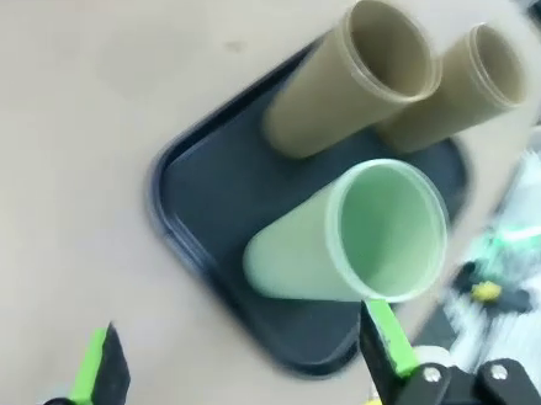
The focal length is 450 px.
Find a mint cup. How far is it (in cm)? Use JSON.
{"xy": [366, 239], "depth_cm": 33.5}
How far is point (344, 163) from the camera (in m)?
0.45
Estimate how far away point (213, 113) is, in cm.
39.5
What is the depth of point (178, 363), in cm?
33.6
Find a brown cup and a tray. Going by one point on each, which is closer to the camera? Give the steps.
Brown cup: at (388, 51), depth ≈ 35.0 cm
Tray: at (221, 184), depth ≈ 39.5 cm
Comparison: 35.0 < 39.5
Answer: brown cup
